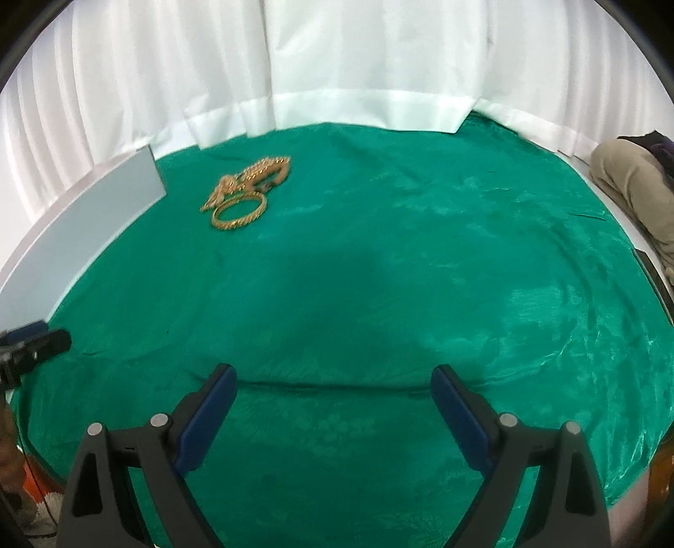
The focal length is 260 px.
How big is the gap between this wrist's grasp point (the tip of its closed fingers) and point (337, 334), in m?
0.03

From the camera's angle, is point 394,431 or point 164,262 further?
point 164,262

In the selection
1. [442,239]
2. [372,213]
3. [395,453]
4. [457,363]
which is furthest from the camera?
[372,213]

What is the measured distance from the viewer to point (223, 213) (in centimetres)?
27.3

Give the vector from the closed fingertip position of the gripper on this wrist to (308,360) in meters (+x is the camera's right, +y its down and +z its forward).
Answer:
(-0.017, 0.005, 0.019)

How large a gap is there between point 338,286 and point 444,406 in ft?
0.37

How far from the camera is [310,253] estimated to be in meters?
0.21

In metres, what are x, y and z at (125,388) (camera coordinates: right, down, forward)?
(-0.156, 0.073, 0.135)

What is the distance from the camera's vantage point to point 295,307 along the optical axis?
0.17m

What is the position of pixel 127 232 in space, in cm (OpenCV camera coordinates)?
(-30.9, -8.5, 28.6)

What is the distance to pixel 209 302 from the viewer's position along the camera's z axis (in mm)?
184

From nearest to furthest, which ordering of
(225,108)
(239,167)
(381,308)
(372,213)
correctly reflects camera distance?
1. (381,308)
2. (372,213)
3. (239,167)
4. (225,108)

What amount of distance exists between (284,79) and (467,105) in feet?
1.31

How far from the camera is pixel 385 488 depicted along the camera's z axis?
0.10 meters

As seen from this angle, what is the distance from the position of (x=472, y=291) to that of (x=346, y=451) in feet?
0.45

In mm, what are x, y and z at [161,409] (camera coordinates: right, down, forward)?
(-112, 77, 127)

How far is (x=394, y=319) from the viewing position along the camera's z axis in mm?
162

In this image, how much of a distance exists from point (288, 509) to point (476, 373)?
0.13 m

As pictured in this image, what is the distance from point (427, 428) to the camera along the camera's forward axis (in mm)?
116

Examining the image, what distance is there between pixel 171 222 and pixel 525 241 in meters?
0.41

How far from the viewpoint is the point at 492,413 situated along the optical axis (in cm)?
6.8

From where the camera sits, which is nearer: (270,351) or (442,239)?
(270,351)

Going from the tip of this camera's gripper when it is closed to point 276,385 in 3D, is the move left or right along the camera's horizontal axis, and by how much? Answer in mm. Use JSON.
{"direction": "left", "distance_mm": 35}

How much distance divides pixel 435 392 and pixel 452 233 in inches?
6.37

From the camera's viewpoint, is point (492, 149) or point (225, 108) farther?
point (225, 108)

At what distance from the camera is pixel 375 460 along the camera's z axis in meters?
0.11

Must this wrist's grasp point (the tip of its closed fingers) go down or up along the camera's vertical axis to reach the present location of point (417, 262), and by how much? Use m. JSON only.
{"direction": "up", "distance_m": 0.058}
